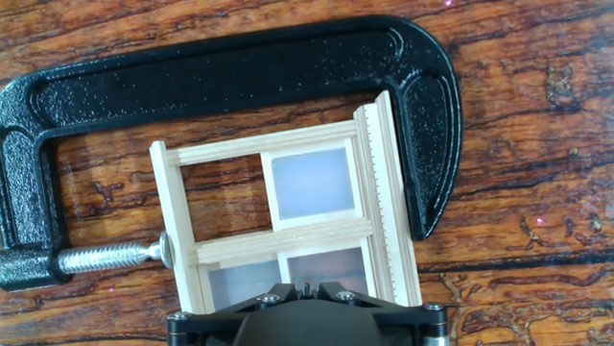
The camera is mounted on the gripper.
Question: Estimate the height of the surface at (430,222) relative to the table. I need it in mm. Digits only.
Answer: 19

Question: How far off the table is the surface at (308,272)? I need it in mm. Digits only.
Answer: 0

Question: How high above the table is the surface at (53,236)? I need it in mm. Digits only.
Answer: 17

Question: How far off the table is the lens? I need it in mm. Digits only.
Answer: 284

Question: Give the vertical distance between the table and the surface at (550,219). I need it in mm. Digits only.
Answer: 0

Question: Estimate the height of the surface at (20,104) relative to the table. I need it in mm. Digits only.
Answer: 16

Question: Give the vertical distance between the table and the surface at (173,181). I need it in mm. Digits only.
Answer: 15

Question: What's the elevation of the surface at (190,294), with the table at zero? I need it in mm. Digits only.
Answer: 21

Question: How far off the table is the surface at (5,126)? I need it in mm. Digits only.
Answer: 16

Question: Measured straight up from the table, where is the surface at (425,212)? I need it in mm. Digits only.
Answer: 19

